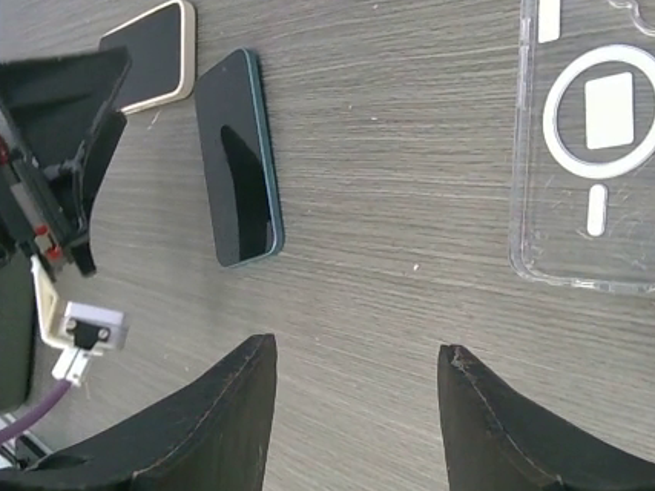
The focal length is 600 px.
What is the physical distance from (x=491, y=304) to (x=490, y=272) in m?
0.02

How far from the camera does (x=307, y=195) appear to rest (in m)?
0.39

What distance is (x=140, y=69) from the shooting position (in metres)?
0.53

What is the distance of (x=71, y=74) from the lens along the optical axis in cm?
35.1

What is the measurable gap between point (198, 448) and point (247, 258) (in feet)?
1.14

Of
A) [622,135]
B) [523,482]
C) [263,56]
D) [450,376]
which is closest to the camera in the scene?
[523,482]

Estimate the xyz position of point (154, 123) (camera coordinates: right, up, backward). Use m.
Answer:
(-0.148, 0.104, -0.532)

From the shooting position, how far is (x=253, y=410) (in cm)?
12.1

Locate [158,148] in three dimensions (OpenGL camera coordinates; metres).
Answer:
(-0.142, 0.082, -0.525)

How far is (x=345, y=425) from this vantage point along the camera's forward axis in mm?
364

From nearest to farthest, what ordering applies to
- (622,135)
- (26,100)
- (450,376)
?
(450,376)
(622,135)
(26,100)

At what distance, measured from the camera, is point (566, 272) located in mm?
265

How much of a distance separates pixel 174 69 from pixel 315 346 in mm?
252

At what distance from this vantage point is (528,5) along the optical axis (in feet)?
0.92

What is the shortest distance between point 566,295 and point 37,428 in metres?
0.69

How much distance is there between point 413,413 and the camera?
32.7 cm

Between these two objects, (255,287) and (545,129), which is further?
(255,287)

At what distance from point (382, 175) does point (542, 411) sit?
0.26 metres

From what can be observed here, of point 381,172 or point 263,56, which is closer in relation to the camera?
point 381,172

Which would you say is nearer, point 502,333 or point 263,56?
point 502,333

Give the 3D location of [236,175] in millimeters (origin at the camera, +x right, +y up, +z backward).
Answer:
(-63, 49, -436)

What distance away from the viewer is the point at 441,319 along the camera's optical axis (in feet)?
1.03

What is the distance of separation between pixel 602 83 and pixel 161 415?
23.7cm
